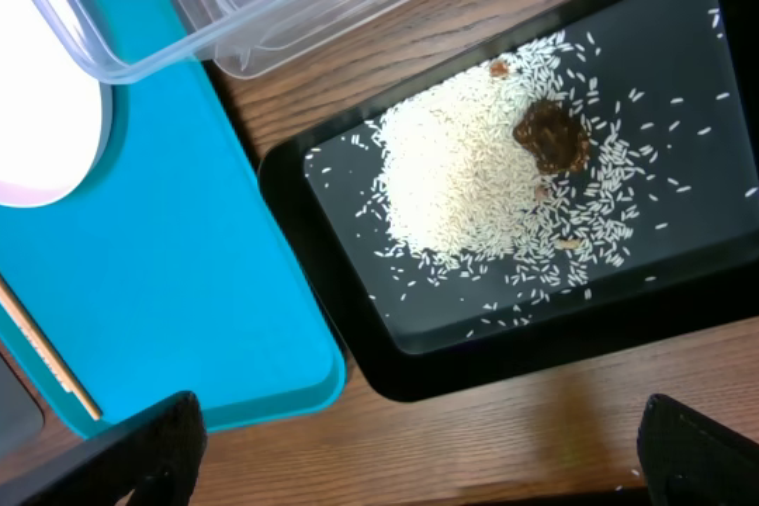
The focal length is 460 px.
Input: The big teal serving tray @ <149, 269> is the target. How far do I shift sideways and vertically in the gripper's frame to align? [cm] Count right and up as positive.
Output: -21.2, -8.8
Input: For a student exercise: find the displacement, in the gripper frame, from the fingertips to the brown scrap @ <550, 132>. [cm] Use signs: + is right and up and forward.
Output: 6.8, 2.8, 17.2
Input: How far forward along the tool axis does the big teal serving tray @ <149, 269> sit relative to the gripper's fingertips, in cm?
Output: 24.2
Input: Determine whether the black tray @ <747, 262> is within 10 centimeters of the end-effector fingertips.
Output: No
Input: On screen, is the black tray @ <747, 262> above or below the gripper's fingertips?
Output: Above
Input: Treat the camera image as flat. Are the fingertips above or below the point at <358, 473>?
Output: Above
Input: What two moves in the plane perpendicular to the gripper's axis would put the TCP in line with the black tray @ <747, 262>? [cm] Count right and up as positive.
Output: 19.4, -4.7
